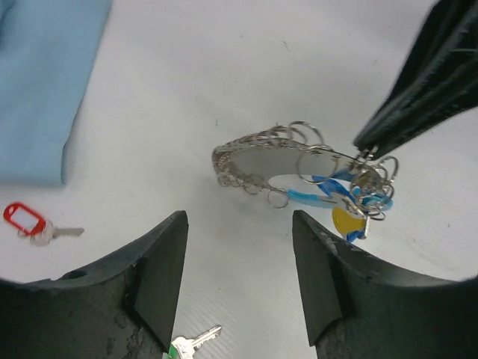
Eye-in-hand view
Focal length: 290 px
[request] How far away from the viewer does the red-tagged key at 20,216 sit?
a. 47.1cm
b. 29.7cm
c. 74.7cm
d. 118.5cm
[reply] b. 29.7cm
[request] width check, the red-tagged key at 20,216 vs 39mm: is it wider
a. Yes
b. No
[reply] b. No
